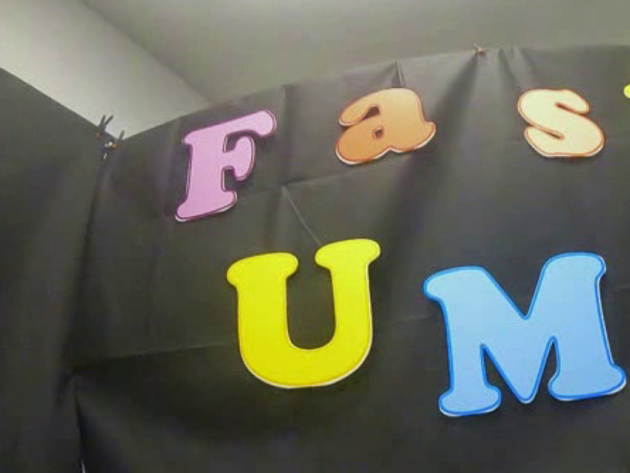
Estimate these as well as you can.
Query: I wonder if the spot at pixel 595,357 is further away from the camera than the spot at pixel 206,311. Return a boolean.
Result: False
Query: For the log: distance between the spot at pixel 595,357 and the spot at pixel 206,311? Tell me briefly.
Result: Around 31.8 in.
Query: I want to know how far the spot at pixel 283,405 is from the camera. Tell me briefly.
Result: About 33.7 in.
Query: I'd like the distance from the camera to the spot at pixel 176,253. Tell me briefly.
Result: Looks like 44.1 in.
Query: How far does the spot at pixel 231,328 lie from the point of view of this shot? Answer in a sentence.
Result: Its depth is about 38.1 in.
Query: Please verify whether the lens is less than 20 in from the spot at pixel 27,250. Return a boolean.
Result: False
